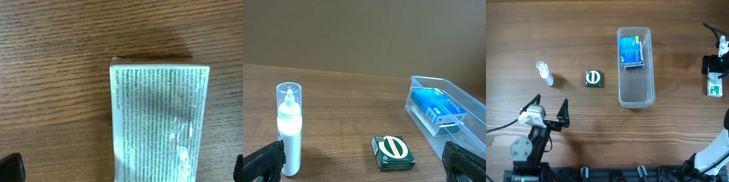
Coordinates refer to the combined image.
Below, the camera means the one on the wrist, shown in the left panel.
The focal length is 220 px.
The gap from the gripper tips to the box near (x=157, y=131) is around 3 cm.
